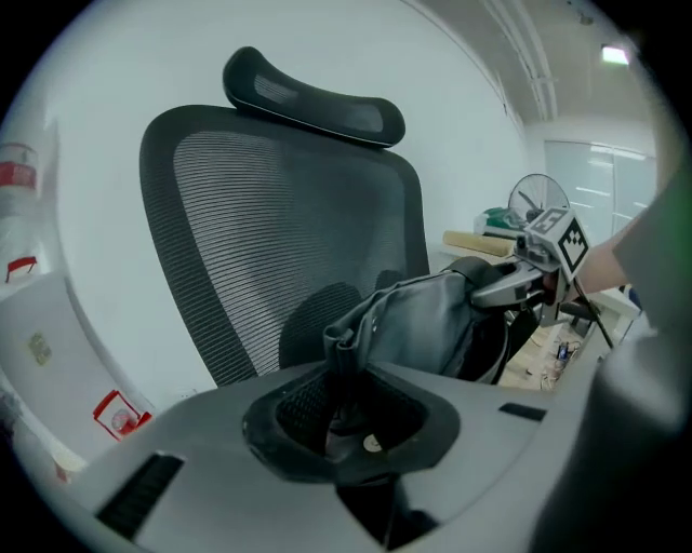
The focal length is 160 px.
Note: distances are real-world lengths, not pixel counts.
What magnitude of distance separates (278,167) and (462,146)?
875 millimetres

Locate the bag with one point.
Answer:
(431,320)

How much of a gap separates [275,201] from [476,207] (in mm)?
1007

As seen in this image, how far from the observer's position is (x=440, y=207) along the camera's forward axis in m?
0.57

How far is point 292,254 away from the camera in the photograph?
217 mm

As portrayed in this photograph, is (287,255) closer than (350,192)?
Yes

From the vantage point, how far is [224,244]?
165mm

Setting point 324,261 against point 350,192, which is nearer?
point 324,261

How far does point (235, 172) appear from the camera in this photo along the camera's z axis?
17.1 centimetres

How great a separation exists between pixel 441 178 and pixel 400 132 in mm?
348

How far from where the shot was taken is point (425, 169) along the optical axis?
492mm

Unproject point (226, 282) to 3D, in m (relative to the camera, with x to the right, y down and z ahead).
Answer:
(-0.139, 0.006, 0.164)

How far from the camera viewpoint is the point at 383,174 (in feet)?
1.08

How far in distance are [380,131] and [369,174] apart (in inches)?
4.75

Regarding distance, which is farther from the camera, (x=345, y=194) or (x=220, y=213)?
(x=345, y=194)

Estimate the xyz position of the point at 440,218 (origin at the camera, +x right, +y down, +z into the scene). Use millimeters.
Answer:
(377, -236, 583)

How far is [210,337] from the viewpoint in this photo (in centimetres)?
14.4

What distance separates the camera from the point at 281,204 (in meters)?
0.21
